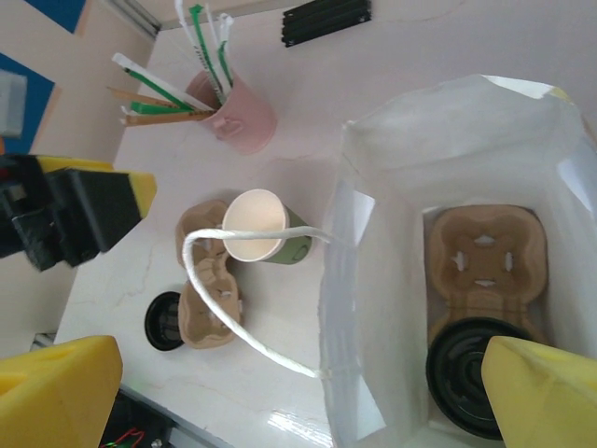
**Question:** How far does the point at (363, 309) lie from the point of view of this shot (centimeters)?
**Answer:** 25.4 cm

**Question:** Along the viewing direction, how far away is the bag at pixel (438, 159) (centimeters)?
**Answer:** 26.1 cm

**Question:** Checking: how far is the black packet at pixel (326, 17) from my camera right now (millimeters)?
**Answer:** 578 mm

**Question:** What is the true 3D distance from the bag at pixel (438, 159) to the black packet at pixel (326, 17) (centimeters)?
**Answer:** 42.8 cm

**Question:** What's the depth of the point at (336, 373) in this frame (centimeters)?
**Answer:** 20.0 cm

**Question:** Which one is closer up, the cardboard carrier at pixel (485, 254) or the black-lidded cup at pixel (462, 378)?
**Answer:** The black-lidded cup

